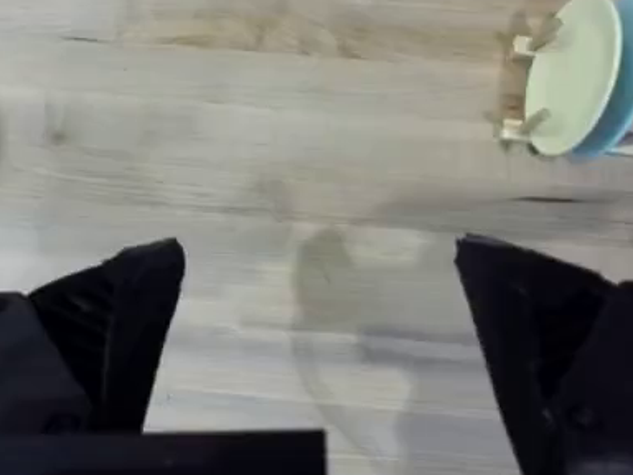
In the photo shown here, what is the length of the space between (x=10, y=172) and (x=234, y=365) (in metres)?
0.25

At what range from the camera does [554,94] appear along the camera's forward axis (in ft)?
1.44

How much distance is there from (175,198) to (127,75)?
0.11m

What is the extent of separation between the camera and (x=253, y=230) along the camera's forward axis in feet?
1.63

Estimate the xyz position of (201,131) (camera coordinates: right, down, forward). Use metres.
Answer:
(-0.095, -0.089, 0.497)

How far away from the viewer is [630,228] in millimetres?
487

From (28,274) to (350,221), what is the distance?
0.27 m

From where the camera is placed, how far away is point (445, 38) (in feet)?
1.61

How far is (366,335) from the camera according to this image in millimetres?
494

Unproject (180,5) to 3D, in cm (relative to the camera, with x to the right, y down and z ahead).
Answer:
(-11.4, -19.4, 49.6)

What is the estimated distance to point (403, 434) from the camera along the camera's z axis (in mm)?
494

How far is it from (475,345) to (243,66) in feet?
0.97

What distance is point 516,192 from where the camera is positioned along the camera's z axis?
19.27 inches

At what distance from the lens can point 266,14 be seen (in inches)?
19.46

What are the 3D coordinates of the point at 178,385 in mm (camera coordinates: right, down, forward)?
(-112, 120, 499)

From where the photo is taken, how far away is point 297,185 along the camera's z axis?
49.5cm

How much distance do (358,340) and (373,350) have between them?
14 millimetres

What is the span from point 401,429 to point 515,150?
0.800 ft
